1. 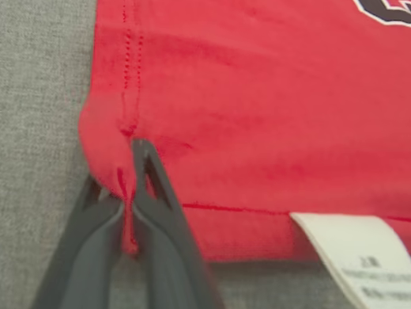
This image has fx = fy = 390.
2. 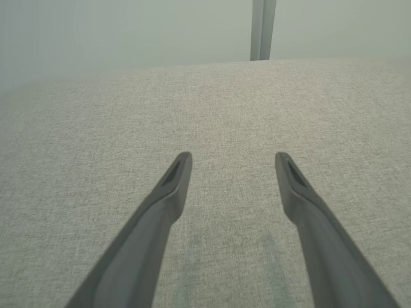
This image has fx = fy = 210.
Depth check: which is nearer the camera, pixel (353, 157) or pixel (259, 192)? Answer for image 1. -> pixel (259, 192)
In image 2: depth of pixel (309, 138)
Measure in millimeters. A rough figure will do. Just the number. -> 195
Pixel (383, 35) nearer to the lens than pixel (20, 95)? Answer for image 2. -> No
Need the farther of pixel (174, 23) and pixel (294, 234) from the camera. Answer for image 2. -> pixel (174, 23)
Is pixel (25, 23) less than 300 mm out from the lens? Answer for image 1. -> Yes
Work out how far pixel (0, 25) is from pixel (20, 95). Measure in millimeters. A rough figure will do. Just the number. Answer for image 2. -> 435
